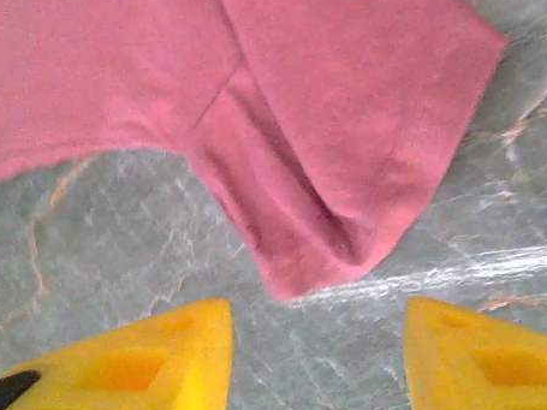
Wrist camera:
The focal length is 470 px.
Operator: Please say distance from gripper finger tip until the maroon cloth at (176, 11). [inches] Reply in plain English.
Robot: From the end effector fingertips to the maroon cloth it is 6.4 inches.
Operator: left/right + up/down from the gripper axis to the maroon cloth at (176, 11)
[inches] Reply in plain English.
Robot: The alignment correction needed for the maroon cloth at (176, 11) in the gripper frame is 2.5 inches to the left and 1.3 inches up.
